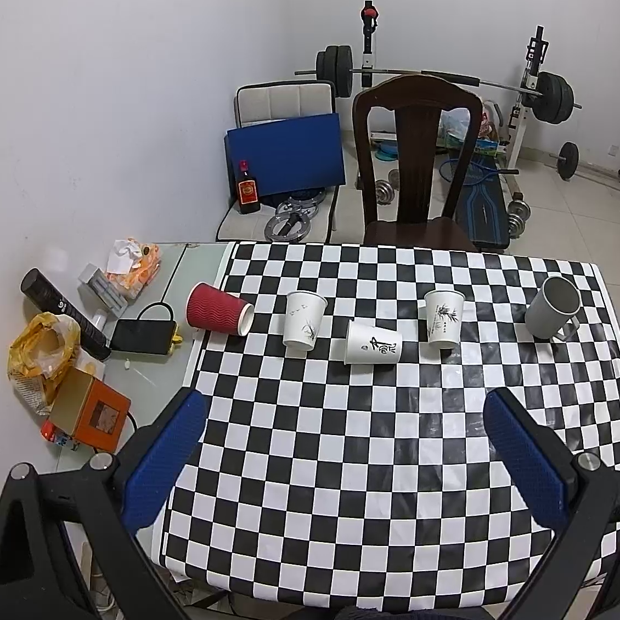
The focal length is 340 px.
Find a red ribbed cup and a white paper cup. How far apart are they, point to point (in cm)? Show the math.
Red ribbed cup: pixel (213, 308), depth ≈ 54.4 cm
White paper cup: pixel (305, 308), depth ≈ 54.4 cm
Gap across the image ≈ 15.9 cm
Depth gap = 54.4 - 54.4 = 0.0 cm
Straight-line distance = √(gap across the image² + depth gap²) = √(15.9² + 0.0²) = 15.9 cm
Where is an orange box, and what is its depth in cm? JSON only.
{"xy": [88, 410], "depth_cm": 39.7}
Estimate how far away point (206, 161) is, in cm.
101.7
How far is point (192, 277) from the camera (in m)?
0.67
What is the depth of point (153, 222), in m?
0.79
